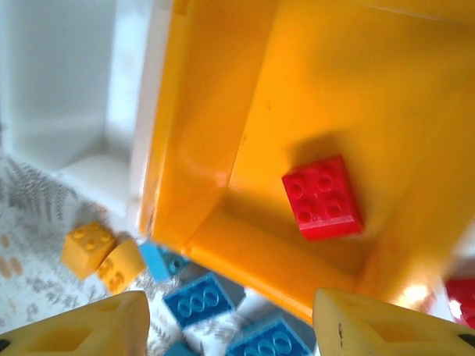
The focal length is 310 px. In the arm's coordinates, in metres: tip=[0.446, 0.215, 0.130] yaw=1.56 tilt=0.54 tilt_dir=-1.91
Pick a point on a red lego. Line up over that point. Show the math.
Red lego: pixel (323, 197)
Where the gripper would land: (308, 212)
Offset right in the image: about 0.007 m
Offset up in the image: about 0.009 m
Image right, in the arm's axes = (cos(yaw), sin(yaw)) = (cos(1.56), sin(1.56)) = (0.011, 1.000)
Image up, in the arm's axes = (-sin(yaw), cos(yaw)) = (-1.000, 0.011)
Move = offset right * image right + offset up * image up = 0.007 * (0.011, 1.000) + 0.009 * (-1.000, 0.011) = (-0.009, 0.007) m
New position = tip + move = (0.446, 0.215) + (-0.009, 0.007) = (0.437, 0.222) m
Length of the move = sqrt((-0.009)^2 + 0.007^2) = 0.011 m
Lined up before moving (within 0.02 m)? 0.011 < 0.02, so yes
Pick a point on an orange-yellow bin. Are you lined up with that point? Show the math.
Orange-yellow bin: pixel (381, 94)
Where the gripper would land: (308, 212)
Offset right in the image: about 0.029 m
Offset up in the image: about 0.062 m
Image right, in the arm's axes = (cos(yaw), sin(yaw)) = (cos(1.56), sin(1.56)) = (0.011, 1.000)
Image up, in the arm's axes = (-sin(yaw), cos(yaw)) = (-1.000, 0.011)
Move = offset right * image right + offset up * image up = 0.029 * (0.011, 1.000) + 0.062 * (-1.000, 0.011) = (-0.062, 0.030) m
New position = tip + move = (0.446, 0.215) + (-0.062, 0.030) = (0.384, 0.245) m
Length of the move = sqrt((-0.062)^2 + 0.030^2) = 0.069 m
Lined up (within 0.02 m)? 0.069 >= 0.02, so no
